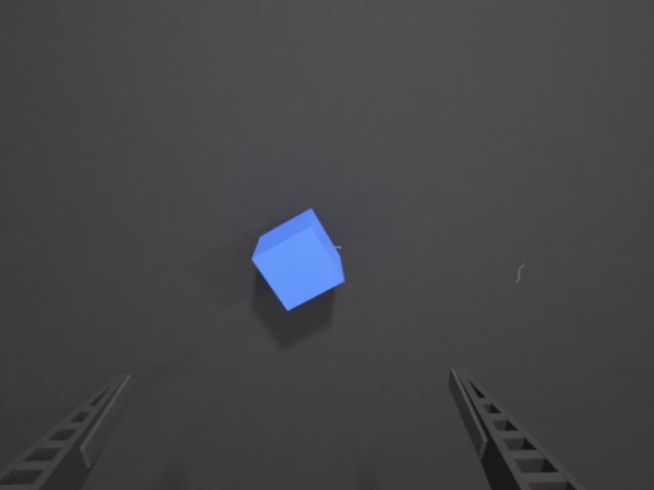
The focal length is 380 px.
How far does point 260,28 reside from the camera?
16.3 cm

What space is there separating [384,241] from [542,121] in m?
0.09

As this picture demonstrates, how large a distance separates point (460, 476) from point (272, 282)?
201 millimetres

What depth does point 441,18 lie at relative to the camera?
0.538 ft

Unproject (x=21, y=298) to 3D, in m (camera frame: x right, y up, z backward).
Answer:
(-0.161, -0.028, -0.203)

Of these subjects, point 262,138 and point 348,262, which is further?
point 348,262

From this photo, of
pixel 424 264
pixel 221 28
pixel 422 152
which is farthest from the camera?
pixel 424 264

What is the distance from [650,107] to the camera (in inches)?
7.09

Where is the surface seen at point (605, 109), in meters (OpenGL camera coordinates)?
(0.130, 0.063, -0.180)

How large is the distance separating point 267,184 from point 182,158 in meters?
0.04

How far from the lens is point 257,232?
19.4cm

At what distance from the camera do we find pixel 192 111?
0.569 feet

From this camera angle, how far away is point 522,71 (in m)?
0.17

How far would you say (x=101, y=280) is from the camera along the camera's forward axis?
0.658ft

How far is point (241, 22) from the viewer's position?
16.2cm

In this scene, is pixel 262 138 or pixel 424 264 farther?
pixel 424 264

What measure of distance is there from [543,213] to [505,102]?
0.198 feet
